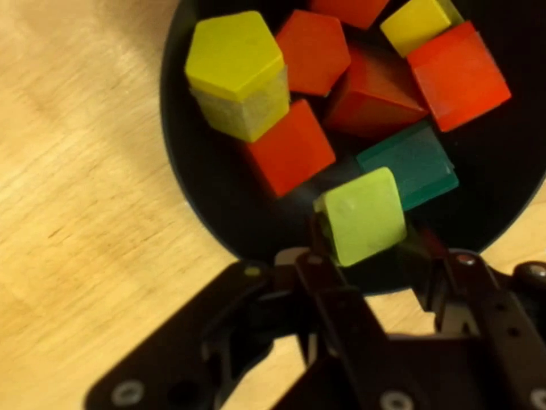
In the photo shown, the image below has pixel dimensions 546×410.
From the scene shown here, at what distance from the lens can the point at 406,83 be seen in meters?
0.20

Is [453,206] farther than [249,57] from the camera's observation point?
Yes

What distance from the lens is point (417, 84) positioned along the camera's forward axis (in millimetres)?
190

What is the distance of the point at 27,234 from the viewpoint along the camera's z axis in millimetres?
255

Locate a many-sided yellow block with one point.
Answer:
[235, 54]

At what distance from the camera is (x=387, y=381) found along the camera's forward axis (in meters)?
0.07

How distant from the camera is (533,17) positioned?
6.76 inches

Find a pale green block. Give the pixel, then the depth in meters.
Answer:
[365, 217], 0.154 meters

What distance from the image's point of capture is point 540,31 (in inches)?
6.76

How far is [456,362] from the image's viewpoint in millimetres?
86

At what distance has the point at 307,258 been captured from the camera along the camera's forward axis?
12.6cm

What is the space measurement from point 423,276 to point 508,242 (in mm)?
167

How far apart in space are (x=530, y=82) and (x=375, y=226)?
10.5 centimetres

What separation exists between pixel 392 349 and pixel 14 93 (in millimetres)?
232

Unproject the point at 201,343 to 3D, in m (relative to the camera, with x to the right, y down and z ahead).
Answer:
(-0.015, 0.030, 0.090)

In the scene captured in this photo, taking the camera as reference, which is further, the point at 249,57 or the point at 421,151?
the point at 421,151

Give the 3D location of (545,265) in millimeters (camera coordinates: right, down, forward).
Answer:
(79, 18, 117)

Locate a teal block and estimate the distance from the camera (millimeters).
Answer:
(410,159), 204 millimeters

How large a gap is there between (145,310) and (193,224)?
0.228 feet

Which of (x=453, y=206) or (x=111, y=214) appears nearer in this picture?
(x=453, y=206)
